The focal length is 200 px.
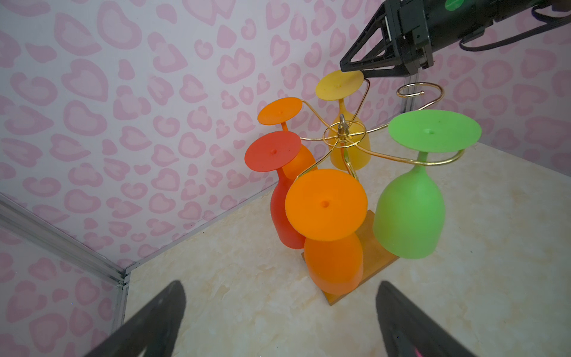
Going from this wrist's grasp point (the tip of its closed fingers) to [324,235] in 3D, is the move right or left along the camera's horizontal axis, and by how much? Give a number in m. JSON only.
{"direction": "right", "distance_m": 0.040}

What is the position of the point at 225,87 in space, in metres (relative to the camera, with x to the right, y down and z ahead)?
(-0.137, -0.222, 0.522)

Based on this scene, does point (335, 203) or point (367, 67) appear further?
point (367, 67)

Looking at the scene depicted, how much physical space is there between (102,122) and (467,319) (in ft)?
2.68

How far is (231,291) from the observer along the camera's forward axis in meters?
0.50

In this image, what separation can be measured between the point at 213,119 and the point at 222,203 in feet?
0.90

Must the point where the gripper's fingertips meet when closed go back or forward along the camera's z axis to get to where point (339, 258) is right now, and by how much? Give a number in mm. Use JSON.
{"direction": "forward", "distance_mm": 150}

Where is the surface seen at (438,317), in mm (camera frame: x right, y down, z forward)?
(293, 236, 362)

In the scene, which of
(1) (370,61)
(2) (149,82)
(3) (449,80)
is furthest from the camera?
(3) (449,80)

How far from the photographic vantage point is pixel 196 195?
63.5cm

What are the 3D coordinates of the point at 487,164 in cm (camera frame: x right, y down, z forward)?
(57.0, -3.6, 54.3)

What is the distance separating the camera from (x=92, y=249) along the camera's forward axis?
0.59 m

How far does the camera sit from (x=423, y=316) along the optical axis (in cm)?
6.9

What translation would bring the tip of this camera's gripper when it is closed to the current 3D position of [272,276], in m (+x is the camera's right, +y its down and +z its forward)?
(-0.013, 0.175, 0.401)

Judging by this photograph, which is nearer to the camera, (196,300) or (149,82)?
(149,82)

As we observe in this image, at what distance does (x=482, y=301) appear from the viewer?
36.1 cm

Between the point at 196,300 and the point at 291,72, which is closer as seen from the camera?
the point at 196,300

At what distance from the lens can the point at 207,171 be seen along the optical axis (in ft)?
2.01

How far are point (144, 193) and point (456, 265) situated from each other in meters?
0.77

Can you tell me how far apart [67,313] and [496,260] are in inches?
37.79

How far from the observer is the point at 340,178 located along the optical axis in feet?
0.66

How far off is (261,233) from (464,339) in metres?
0.45

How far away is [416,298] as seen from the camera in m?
0.39

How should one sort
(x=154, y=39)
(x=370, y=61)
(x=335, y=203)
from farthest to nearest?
(x=154, y=39) → (x=370, y=61) → (x=335, y=203)

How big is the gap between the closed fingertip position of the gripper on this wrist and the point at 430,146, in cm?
19.0

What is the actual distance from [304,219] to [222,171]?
49.7 centimetres

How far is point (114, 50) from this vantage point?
40.6 centimetres
